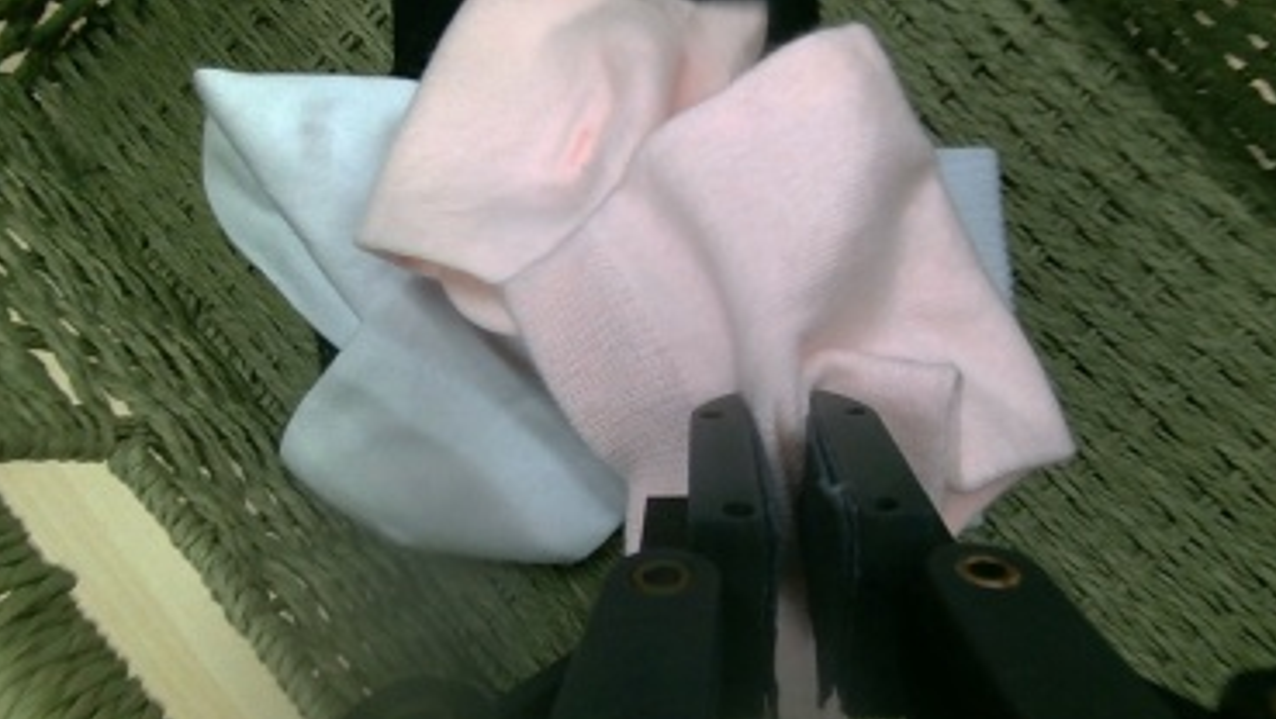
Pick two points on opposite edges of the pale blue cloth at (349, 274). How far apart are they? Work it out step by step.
Real span ≈ 13.4 cm
Endpoints: (246, 76), (497, 557)
Span in the image = √((497 − 246)² + (557 − 76)²) = 543 px
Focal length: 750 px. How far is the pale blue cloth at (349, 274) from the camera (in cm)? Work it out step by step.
Distance from the camera = focal length × real span / span in the image = 750 × 13.4 / 543 = 18.5 cm
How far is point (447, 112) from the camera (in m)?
0.160
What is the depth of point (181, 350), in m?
0.193
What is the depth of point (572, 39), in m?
0.154
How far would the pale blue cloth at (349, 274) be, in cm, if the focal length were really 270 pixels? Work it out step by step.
Distance from the camera = focal length × real span / span in the image = 270 × 13.4 / 543 = 6.7 cm
